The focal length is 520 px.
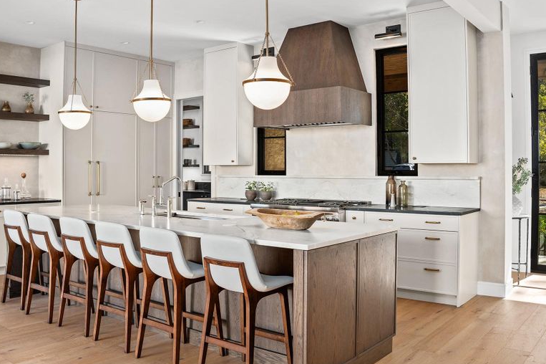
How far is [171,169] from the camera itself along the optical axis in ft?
25.7

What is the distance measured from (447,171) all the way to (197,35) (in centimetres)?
329

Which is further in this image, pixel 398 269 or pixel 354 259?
pixel 398 269

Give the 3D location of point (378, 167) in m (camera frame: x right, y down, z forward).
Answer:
(1.17, -0.16, 5.79)

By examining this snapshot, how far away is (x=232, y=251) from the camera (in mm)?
2768

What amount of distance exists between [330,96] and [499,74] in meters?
1.61

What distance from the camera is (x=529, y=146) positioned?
6079mm

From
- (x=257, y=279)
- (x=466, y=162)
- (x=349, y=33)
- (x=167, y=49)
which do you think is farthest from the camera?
(x=167, y=49)

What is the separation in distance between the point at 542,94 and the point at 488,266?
2302 millimetres

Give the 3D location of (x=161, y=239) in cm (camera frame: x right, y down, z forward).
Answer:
(-67, 35, 314)

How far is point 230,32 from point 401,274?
10.9 feet

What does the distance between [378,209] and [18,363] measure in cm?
327

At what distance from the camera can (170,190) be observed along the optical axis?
7788 mm

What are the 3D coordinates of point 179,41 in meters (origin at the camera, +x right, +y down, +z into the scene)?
(-1.19, -1.78, 6.58)

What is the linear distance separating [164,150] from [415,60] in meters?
4.09

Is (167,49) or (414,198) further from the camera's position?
(167,49)

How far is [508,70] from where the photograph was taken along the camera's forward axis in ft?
16.7

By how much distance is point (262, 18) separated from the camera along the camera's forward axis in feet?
18.3

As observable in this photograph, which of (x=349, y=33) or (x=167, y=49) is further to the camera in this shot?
(x=167, y=49)

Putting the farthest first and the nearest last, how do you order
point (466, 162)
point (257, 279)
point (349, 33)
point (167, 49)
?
point (167, 49)
point (349, 33)
point (466, 162)
point (257, 279)

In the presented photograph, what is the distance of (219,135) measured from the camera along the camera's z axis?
6.74 meters

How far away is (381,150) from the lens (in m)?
5.79

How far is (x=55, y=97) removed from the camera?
658 centimetres
